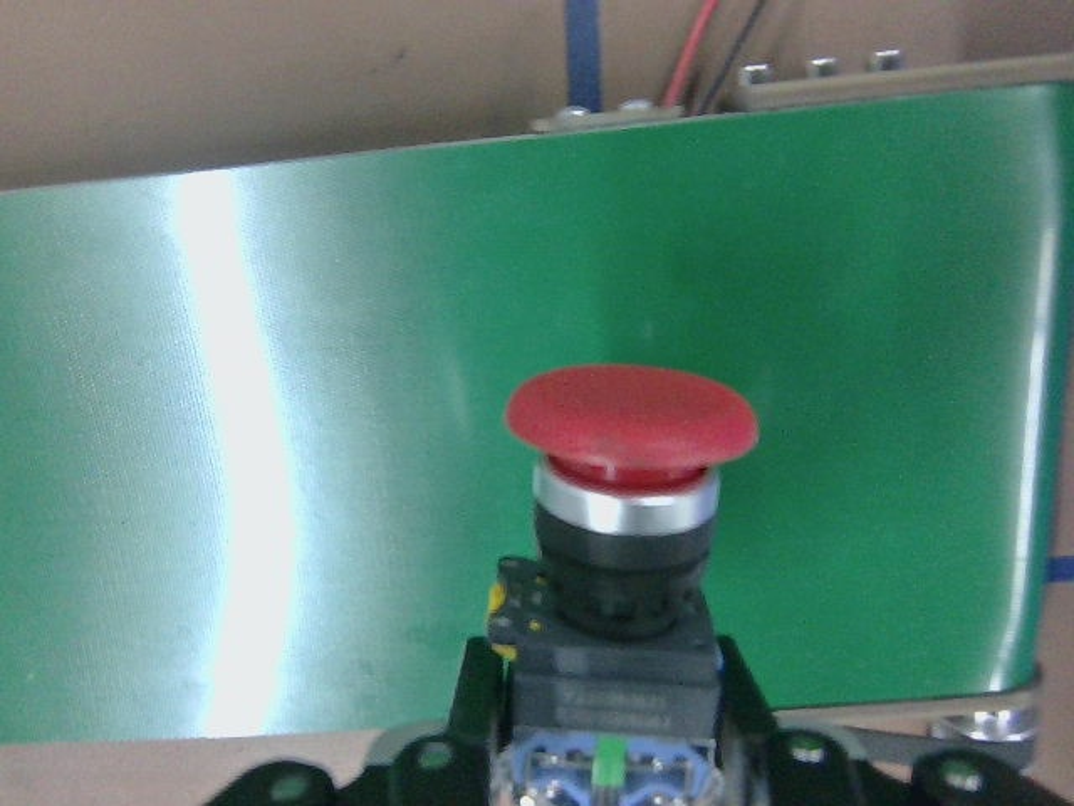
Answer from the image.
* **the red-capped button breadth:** 4.1 cm
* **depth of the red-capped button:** 12.4 cm
